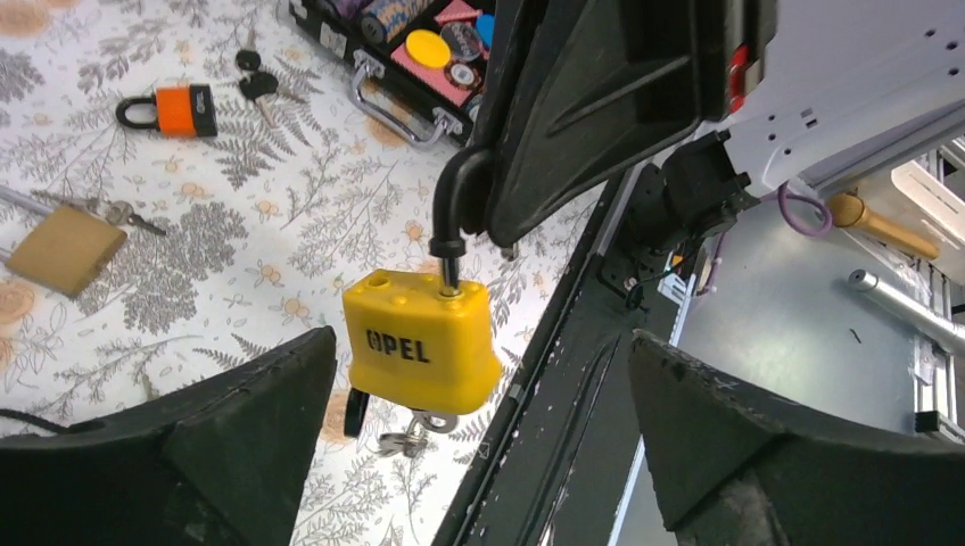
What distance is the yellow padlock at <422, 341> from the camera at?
14.1 cm or so.
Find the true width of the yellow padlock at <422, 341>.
Probably around 4.7 cm.
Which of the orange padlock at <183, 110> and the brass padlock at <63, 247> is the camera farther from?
The orange padlock, I'd say.
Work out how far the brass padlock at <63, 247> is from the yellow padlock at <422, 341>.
Approximately 35.0 cm.
